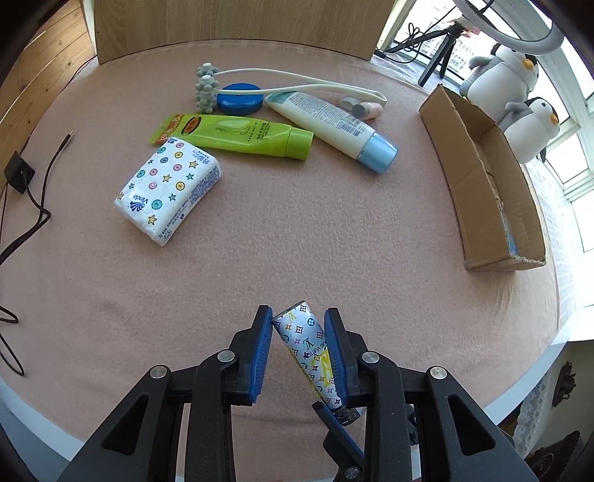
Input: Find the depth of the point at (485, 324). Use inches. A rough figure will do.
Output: 8 inches
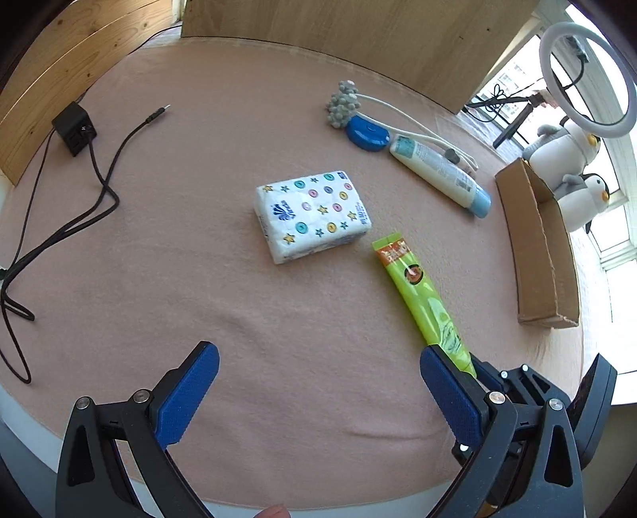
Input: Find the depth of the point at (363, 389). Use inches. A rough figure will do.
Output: 7 inches
